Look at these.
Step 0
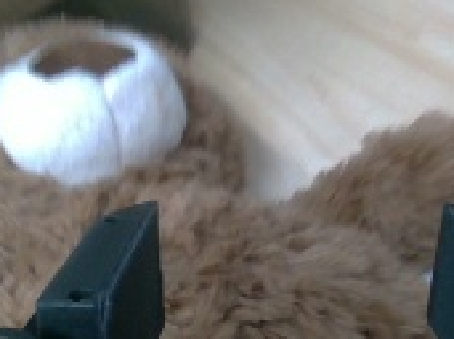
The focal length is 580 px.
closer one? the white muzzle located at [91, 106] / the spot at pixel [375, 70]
white muzzle located at [91, 106]
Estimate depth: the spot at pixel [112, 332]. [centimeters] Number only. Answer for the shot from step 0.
7.2
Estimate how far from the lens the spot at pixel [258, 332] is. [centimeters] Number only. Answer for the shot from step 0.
16.2
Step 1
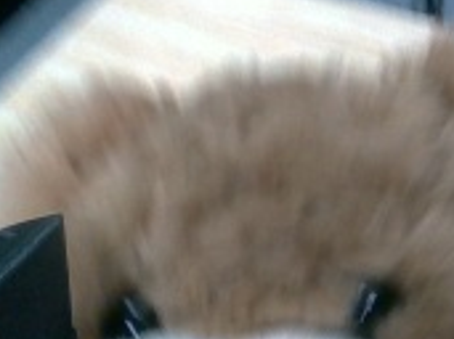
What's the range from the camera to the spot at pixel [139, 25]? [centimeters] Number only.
49.7
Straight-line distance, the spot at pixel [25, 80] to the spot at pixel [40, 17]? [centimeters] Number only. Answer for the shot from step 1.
64.9
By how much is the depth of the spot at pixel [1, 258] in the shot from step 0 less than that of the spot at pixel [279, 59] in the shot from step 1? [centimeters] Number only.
24.3
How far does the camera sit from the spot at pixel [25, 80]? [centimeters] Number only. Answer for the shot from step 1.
49.1
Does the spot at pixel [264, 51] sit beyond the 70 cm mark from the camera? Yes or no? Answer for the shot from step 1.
No
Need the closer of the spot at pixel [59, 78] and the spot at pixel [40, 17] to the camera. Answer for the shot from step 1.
spot at pixel [59, 78]
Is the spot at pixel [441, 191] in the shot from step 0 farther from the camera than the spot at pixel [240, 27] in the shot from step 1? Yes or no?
No
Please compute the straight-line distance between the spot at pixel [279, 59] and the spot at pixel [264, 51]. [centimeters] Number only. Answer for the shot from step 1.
1.6
